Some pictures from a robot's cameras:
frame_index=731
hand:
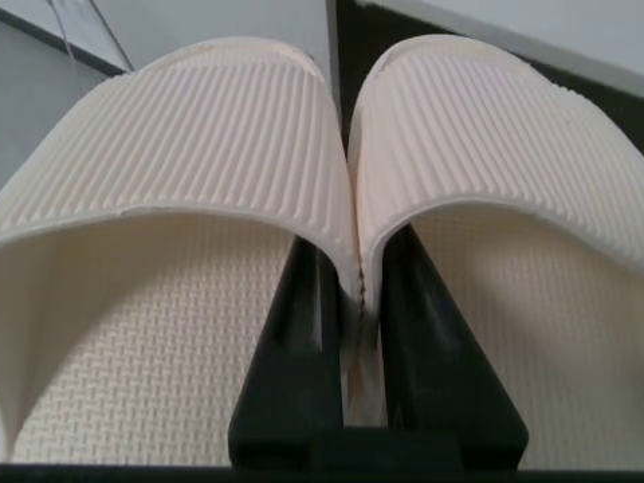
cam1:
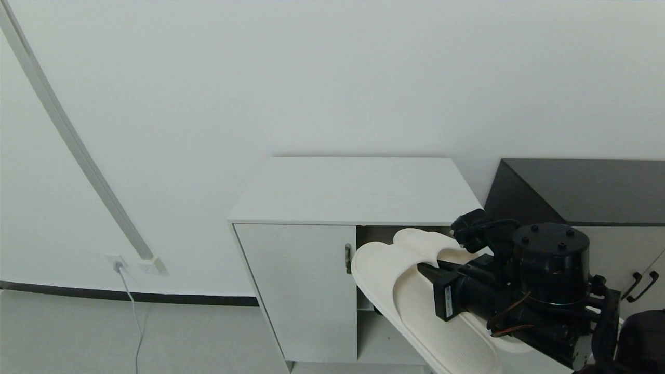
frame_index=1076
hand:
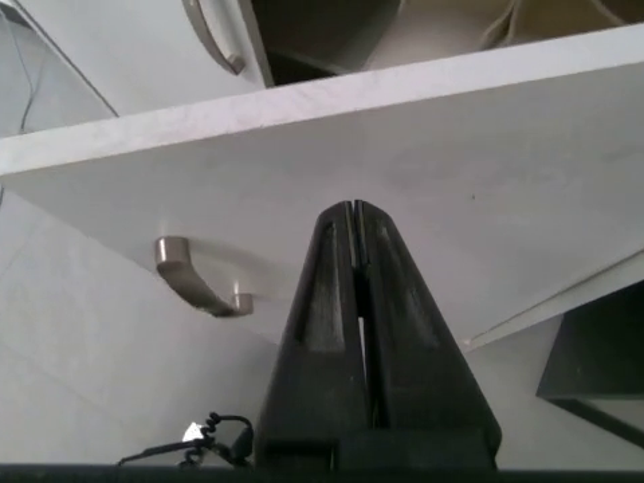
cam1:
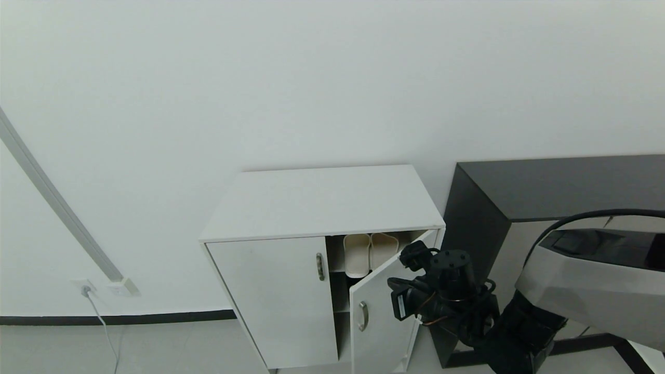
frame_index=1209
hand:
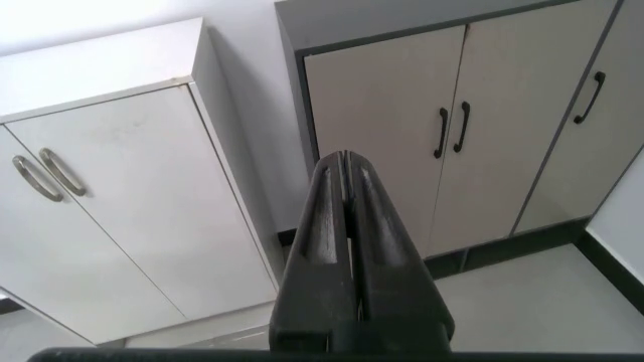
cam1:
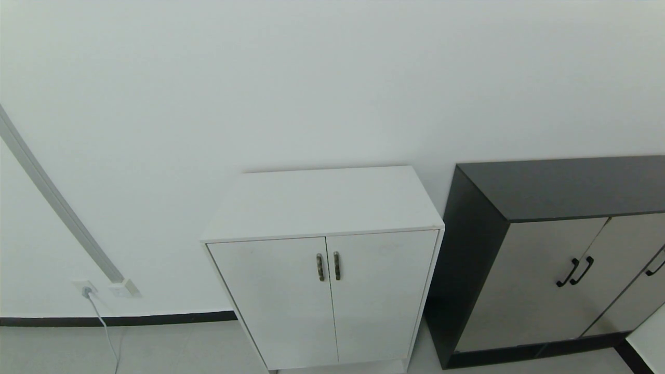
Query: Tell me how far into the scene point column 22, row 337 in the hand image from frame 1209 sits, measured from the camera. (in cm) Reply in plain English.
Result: Roughly 102.3 centimetres from the viewpoint.
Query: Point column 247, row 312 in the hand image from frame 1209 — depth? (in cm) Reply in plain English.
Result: The depth is 105.5 centimetres.
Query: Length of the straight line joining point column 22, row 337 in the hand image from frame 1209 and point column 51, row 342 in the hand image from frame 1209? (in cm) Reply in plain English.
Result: I get 11.4 centimetres.
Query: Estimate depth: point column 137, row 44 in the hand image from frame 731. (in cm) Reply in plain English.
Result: Maybe 90.3 centimetres.
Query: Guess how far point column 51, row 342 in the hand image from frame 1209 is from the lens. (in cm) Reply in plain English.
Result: 99.6 centimetres.
